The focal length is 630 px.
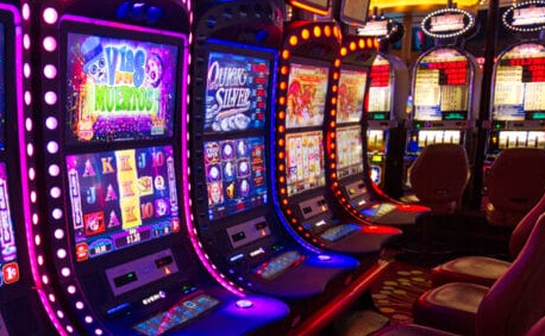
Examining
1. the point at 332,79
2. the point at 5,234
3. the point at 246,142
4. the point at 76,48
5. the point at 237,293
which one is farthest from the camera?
the point at 332,79

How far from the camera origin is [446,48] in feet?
26.8

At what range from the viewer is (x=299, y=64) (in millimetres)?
3844

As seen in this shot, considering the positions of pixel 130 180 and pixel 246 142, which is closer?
pixel 130 180

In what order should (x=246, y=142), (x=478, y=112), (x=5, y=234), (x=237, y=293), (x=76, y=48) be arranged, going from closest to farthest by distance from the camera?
1. (x=5, y=234)
2. (x=76, y=48)
3. (x=237, y=293)
4. (x=246, y=142)
5. (x=478, y=112)

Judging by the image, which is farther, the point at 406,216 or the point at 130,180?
the point at 406,216

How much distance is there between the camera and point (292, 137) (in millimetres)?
3952

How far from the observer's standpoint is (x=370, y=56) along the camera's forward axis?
4940 mm

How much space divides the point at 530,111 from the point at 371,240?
4853 mm

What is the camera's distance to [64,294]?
1.86 m

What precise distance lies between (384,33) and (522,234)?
582 cm

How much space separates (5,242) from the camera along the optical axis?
168 cm

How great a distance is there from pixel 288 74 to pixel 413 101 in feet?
16.2

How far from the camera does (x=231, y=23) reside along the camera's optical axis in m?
2.87

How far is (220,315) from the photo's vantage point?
2.29 m

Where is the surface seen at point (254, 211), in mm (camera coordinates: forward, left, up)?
(3368, 108, -234)

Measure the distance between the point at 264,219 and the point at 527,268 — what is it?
163cm

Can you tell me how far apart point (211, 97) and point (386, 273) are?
2.20 meters

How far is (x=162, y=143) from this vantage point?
2.55 meters

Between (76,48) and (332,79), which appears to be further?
(332,79)

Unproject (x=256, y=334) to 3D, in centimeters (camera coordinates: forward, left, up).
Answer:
(230, 6, -61)

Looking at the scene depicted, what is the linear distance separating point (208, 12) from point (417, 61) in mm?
6066

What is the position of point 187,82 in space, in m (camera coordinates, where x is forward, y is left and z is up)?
(2.66, 0.37, 0.36)
